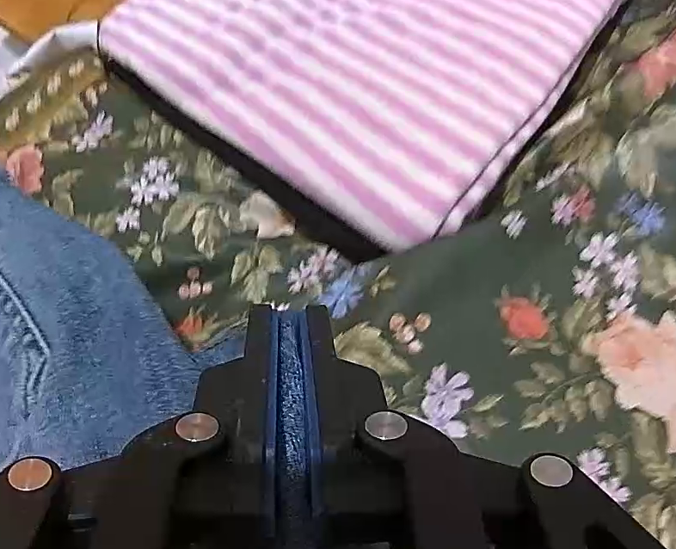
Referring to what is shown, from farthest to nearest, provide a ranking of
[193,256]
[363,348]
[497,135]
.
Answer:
1. [193,256]
2. [497,135]
3. [363,348]

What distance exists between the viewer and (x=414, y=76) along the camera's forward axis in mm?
230

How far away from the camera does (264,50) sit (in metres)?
0.259

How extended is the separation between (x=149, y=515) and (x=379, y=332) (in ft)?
0.403

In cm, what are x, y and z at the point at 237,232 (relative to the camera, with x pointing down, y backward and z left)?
(-1.9, -24.6, 4.7)

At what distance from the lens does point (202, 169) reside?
0.252 m

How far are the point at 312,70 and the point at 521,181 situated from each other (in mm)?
113

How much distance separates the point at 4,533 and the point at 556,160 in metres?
0.233

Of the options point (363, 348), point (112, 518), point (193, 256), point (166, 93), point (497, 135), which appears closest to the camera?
point (112, 518)

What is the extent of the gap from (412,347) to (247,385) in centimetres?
9.2

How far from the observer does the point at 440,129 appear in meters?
0.212

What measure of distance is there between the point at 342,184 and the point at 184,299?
88mm

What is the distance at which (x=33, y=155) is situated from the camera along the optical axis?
10.50 inches

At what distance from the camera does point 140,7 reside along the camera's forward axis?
312 mm

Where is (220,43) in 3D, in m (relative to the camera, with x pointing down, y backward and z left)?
(-0.124, -0.265, 0.063)

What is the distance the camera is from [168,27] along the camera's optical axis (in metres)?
0.285

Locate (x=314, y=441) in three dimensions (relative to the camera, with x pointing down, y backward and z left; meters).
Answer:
(0.027, -0.084, 0.003)

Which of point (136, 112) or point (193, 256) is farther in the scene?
point (136, 112)

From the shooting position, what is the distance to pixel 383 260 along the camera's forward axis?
0.197 metres

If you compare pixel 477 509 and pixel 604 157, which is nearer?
pixel 477 509

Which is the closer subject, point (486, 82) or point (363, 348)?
point (363, 348)

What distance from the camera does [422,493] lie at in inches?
2.79

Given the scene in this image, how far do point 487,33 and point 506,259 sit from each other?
11.4 centimetres
